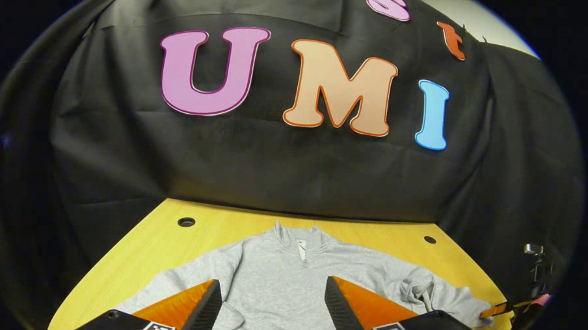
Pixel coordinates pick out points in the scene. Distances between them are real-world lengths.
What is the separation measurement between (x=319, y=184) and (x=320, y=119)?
8.28 inches

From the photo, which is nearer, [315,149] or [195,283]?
[195,283]

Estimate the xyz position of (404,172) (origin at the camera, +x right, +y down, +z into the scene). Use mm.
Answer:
(352, 15, 599)

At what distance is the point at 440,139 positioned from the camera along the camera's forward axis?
22.61 inches

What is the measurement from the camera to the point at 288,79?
0.50m

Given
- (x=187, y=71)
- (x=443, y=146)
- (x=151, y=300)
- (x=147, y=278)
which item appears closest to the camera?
(x=151, y=300)

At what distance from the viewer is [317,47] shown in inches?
18.61

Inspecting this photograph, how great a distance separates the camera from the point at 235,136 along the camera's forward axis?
539 millimetres

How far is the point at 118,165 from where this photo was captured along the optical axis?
502mm

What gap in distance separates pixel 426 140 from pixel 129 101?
0.93 meters

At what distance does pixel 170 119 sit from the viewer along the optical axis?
0.51 metres

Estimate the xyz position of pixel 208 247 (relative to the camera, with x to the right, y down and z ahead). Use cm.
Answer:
(-20.3, 22.0, 42.7)

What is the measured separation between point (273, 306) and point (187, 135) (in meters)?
0.52

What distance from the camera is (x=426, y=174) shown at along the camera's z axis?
60.7 cm

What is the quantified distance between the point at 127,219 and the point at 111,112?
0.43 meters

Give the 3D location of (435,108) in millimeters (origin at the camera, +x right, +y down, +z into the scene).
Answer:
(461, -226, 544)

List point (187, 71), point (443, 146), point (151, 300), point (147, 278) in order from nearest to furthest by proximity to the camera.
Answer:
point (151, 300) → point (147, 278) → point (187, 71) → point (443, 146)

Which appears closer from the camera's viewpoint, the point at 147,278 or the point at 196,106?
the point at 147,278

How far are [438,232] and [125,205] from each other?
116.0cm

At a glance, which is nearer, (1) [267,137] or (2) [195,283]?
(2) [195,283]

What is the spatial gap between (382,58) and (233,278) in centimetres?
72.9

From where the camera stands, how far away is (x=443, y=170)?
1.994 ft

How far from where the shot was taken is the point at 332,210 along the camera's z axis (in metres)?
0.63
